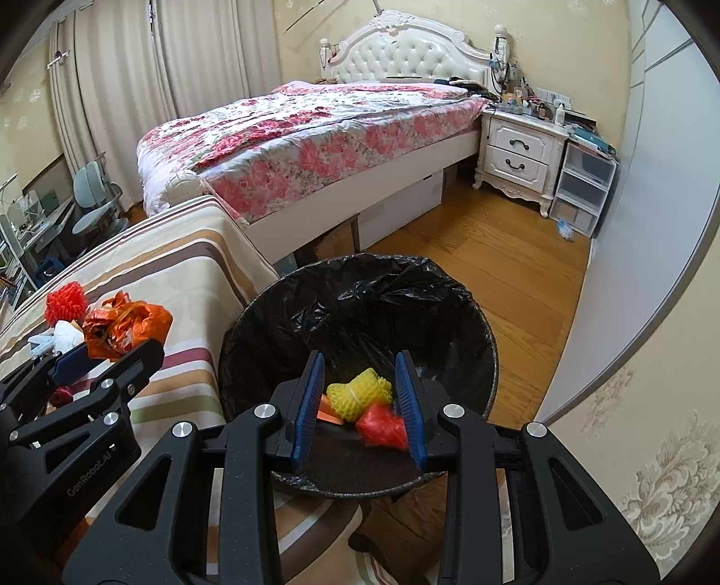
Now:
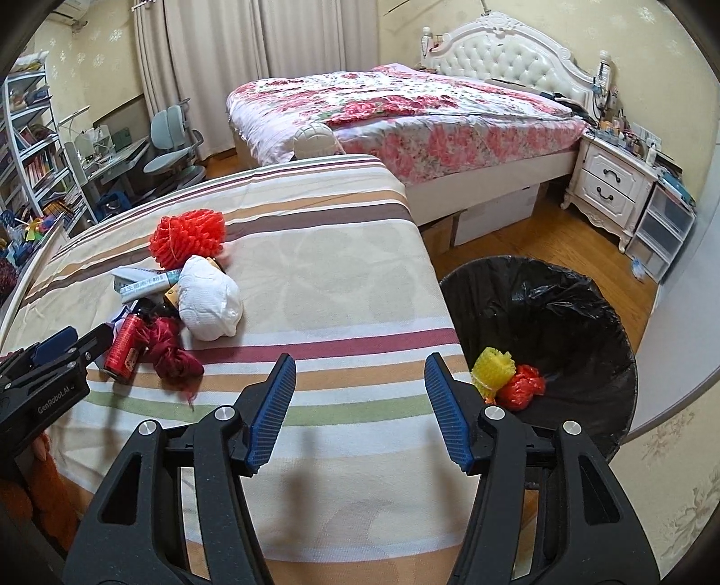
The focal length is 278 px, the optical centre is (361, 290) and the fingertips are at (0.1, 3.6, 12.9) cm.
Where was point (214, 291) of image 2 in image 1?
[67, 344]
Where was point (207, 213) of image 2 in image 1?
[72, 285]
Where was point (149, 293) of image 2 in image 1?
[46, 351]
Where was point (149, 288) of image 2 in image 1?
[45, 348]
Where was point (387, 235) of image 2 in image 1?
[180, 275]
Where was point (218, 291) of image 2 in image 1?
[69, 343]
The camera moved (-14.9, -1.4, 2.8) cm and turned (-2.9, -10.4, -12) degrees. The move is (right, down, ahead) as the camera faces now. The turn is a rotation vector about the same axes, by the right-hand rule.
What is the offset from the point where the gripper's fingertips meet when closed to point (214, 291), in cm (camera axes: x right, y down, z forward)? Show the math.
In image 1: (67, 344)
Lens distortion: too large to triangulate
Depth by eye ≈ 15.5 cm
Right of the camera ≈ -9.1 cm
Down from the camera ≈ 0.1 cm
Offset = (right, down, depth) - fingertips = (-9.1, 0.1, 15.5) - (0.1, 3.6, 12.9) = (-9.2, -3.5, 2.6) cm
Between the fingers? no
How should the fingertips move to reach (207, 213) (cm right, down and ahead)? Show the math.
In image 1: (72, 285)
Lens distortion: too large to triangulate
Depth by eye ≈ 21.7 cm
Right of the camera ≈ -13.9 cm
Down from the camera ≈ -7.0 cm
Offset = (right, down, depth) - fingertips = (-13.9, -7.0, 21.7) - (0.1, 3.6, 12.9) = (-14.0, -10.6, 8.8) cm
Between the fingers? no
